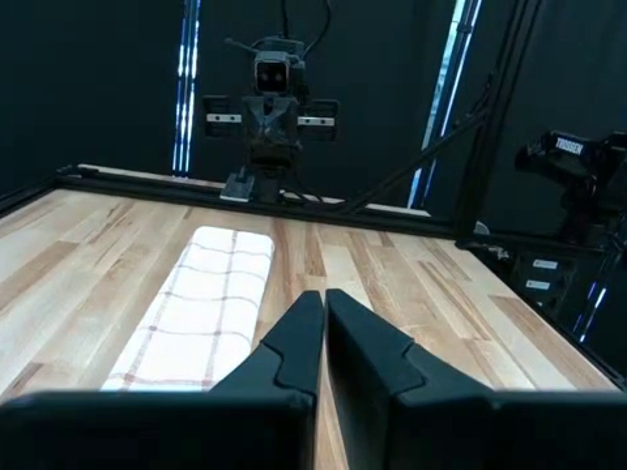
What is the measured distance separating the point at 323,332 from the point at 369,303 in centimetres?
43.3

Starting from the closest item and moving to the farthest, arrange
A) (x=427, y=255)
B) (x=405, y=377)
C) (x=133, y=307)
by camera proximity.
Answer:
(x=405, y=377) → (x=133, y=307) → (x=427, y=255)

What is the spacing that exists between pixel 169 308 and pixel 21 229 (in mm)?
275

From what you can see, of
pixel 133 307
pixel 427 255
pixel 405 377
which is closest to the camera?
pixel 405 377

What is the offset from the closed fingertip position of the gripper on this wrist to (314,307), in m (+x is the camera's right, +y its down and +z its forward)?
(-0.003, -0.004, -0.015)

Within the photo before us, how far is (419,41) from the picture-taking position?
2.869ft

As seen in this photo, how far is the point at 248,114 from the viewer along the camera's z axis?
0.544 meters

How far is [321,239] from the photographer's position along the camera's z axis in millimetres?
684

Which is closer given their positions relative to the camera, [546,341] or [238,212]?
[546,341]

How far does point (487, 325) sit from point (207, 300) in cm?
32.5

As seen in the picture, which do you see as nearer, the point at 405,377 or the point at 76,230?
the point at 405,377

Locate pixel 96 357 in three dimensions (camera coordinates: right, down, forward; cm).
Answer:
(-17.7, 9.9, 33.1)

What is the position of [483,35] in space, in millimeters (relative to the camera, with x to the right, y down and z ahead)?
(344, -403, 876)

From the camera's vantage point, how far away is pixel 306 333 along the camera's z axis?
3.09 inches

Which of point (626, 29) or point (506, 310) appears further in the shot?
point (626, 29)

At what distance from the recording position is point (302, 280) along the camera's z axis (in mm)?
536

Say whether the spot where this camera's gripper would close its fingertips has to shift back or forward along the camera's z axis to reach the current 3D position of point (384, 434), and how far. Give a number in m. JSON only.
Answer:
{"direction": "back", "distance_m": 0.045}

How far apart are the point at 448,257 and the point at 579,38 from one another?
0.578m

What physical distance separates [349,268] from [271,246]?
117mm

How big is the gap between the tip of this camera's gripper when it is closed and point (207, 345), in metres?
0.291

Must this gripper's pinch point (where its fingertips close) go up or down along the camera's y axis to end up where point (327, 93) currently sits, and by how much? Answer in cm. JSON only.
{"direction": "up", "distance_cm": 31.9}

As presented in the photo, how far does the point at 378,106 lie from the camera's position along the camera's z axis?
2.989 feet

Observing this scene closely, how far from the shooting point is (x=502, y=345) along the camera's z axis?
46.8cm

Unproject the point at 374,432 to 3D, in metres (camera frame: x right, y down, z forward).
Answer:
(0.010, 0.032, 0.069)

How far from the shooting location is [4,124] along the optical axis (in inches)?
33.49

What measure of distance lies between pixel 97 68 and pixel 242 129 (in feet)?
1.577

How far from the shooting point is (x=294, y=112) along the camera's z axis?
548 mm
